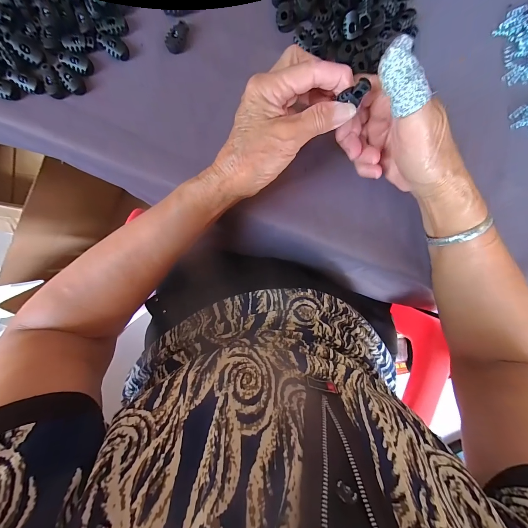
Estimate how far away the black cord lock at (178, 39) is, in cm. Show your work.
Edge pixels: (179, 21), (179, 54)
Actual span ≈ 3.2 cm
Apparent span = 54 - 21 = 33 px
Focal length ≈ 260 px
Distance from the camera = focal length * actual span / apparent span = 260 * 3.2 / 33 = 25.2 cm
